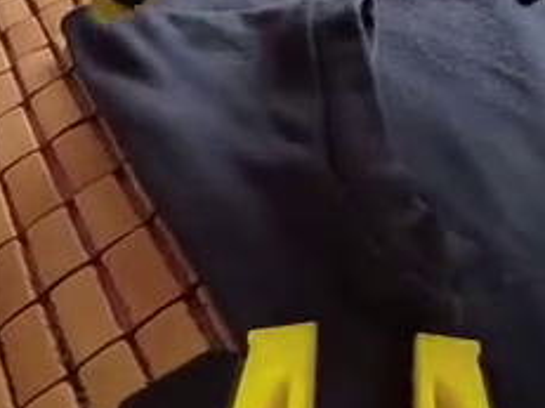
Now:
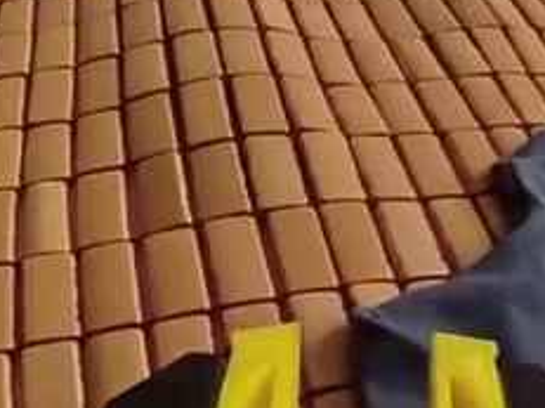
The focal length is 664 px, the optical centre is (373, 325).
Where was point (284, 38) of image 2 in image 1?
out of view
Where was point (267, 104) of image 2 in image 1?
out of view
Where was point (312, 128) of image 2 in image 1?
out of view
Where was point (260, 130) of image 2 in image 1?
out of view
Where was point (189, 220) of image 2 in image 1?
out of view
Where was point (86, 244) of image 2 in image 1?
out of view
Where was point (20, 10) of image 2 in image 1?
out of view
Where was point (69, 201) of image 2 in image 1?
out of view
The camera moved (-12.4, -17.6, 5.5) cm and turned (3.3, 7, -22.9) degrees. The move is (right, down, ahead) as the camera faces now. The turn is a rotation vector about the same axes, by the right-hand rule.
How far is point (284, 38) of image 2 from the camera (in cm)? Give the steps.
Match in image 1: out of view, so can't triangulate
Depth by eye ≈ 31.1 cm
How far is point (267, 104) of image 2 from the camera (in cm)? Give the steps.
Match in image 1: out of view, so can't triangulate
Depth by eye ≈ 28.1 cm
